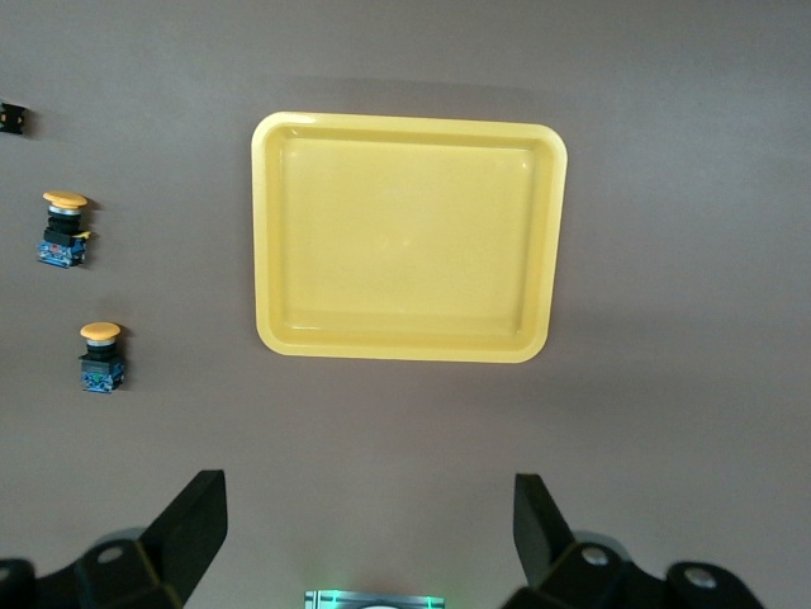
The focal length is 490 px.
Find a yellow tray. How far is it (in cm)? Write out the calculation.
Pixel: (407, 231)
Edge pixels: (255, 232), (556, 245)
Size in the image = √((556 - 255)² + (245 - 232)²) = 301 px
Physical size ≈ 33.0 cm
Depth = focal length × physical size / size in the image = 490 × 33.0 / 301 = 53.7 cm
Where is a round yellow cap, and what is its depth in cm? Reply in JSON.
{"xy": [63, 199], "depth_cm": 51.7}
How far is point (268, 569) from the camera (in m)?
0.666
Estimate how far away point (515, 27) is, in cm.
51.3
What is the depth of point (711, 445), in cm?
63.2
